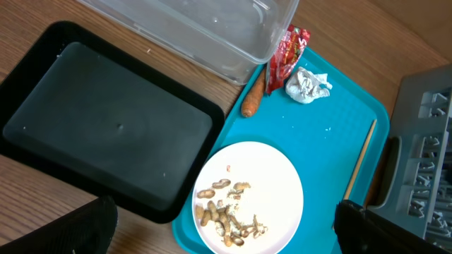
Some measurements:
Tool tip moves 0.56 m along its heading. Still short of the teal tray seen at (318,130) afterwards?
No
How far should you strafe to line up with the red snack wrapper?
0.096 m right
Figure out whether the teal tray lies left or right of the hand.
Right
How much approach distance remains between the fingertips and the red snack wrapper?
About 0.340 m
